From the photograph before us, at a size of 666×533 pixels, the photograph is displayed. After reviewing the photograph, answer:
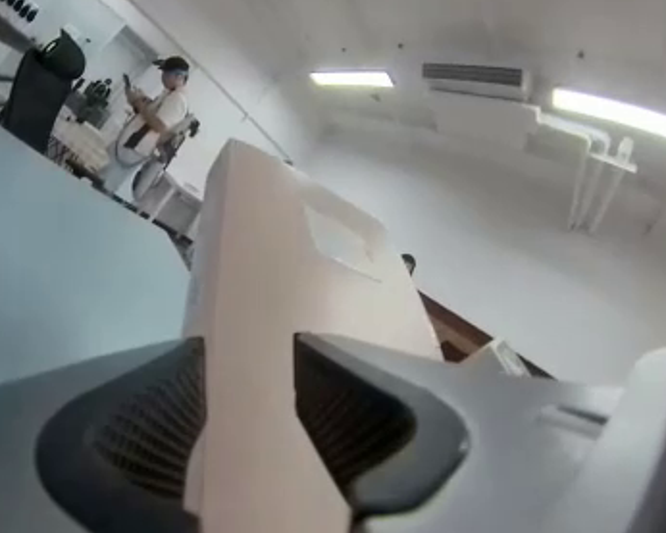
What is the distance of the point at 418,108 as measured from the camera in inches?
131.80

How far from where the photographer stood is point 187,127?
202.7 cm

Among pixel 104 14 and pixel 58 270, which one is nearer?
pixel 58 270

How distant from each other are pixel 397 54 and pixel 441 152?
1.31 metres

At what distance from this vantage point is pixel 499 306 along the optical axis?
9.304ft

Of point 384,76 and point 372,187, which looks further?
point 372,187

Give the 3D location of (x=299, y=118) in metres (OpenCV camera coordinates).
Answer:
(-0.423, -2.239, 4.041)

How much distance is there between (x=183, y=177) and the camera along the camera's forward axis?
3.27 meters

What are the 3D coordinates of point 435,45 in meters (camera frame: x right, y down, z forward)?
(1.138, -2.020, 2.354)

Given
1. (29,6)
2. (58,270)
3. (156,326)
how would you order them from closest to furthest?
(58,270) < (156,326) < (29,6)

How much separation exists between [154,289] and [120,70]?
16.243 ft

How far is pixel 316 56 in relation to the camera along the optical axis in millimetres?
3388

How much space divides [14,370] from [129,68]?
5259 mm

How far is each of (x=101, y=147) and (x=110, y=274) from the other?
1.58 m

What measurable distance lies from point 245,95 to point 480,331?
383.7cm

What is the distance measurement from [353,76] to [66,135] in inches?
105.90

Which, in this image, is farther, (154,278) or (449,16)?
(449,16)

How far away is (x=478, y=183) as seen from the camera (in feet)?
10.57

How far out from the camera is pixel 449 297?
3.05 metres

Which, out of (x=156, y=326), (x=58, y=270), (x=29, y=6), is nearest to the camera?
(x=58, y=270)

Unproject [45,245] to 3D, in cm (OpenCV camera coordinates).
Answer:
(-45.9, -0.9, 32.5)

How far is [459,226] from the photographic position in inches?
125.99

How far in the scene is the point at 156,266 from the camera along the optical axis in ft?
2.11
